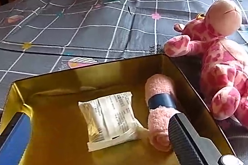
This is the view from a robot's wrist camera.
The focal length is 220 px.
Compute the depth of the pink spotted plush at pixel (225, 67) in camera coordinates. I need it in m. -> 0.281m.
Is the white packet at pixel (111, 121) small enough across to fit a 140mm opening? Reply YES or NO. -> YES.
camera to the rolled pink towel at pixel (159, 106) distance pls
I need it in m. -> 0.288m.
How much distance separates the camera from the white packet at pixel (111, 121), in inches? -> 11.3in.
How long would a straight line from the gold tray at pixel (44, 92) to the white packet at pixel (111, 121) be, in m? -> 0.151m.
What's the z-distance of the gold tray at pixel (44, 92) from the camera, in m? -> 0.381m.
